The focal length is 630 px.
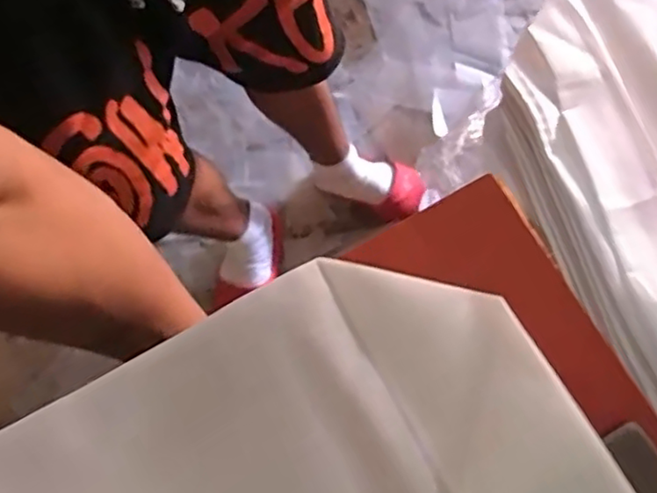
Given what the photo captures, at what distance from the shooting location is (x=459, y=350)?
0.891ft

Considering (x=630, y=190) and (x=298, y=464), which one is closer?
(x=298, y=464)

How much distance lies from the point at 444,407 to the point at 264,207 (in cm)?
103.2

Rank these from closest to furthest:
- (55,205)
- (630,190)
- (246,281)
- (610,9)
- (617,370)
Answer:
(617,370) → (55,205) → (630,190) → (610,9) → (246,281)

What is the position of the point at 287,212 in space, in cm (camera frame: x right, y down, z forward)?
(-7.0, -7.3, 128.3)

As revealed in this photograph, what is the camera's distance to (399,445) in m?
0.266

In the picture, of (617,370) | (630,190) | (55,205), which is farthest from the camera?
(630,190)

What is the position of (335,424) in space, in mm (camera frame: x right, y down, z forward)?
(6, 72, 273)

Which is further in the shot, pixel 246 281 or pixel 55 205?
pixel 246 281

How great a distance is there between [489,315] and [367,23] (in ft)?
4.039

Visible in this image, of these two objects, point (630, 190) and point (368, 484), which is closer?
point (368, 484)

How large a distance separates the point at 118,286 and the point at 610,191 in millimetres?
372

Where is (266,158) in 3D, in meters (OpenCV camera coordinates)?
(-0.116, -0.184, 1.319)

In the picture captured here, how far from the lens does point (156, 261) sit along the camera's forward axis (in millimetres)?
473

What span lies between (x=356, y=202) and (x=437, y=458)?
3.248ft

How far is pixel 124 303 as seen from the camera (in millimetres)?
427

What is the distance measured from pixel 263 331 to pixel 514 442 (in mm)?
115

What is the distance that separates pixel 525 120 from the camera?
0.531 metres

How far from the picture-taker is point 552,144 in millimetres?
515

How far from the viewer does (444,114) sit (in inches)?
50.24

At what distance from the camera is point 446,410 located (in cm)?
26.7

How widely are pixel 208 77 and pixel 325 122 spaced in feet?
1.510

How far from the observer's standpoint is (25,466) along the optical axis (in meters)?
0.286
